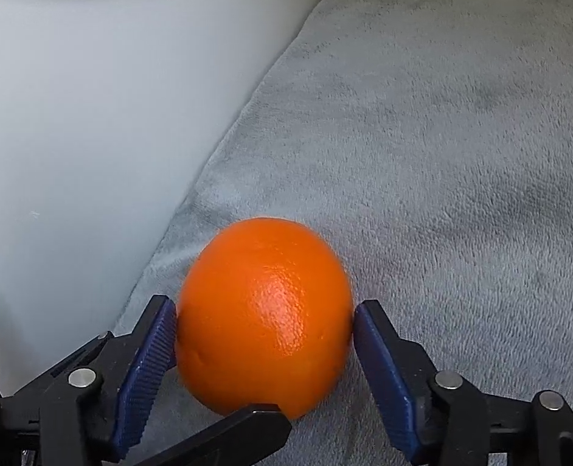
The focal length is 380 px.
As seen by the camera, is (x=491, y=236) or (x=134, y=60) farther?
(x=134, y=60)

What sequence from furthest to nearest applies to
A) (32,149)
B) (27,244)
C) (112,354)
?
1. (27,244)
2. (32,149)
3. (112,354)

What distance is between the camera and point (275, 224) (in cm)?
12.5

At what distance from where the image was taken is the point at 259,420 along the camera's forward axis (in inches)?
3.61

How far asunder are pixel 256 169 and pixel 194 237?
0.05 metres

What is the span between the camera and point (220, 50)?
0.607 feet

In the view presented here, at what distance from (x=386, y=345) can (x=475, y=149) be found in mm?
80

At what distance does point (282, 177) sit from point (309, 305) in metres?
0.08

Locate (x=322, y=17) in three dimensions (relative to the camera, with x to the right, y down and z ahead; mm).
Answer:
(23, -123, 190)

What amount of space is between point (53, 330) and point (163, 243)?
97 mm

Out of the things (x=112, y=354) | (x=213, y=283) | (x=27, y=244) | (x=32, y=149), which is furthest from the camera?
(x=27, y=244)

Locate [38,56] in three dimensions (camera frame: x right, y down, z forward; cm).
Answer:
(-11.3, -8.0, 13.0)

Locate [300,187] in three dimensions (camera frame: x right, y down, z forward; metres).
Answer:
(0.006, -0.021, 0.167)

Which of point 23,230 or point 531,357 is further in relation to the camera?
point 23,230

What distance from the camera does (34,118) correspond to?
0.14 meters

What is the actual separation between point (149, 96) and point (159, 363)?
13.7 centimetres

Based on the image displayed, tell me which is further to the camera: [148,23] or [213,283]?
[148,23]

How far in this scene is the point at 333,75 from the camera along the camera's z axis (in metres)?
0.17

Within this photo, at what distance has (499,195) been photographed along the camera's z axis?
0.375ft

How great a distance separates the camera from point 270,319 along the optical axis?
0.344ft

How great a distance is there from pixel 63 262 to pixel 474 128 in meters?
0.22

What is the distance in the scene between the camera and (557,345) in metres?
0.09

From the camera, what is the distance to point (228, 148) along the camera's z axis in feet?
0.68
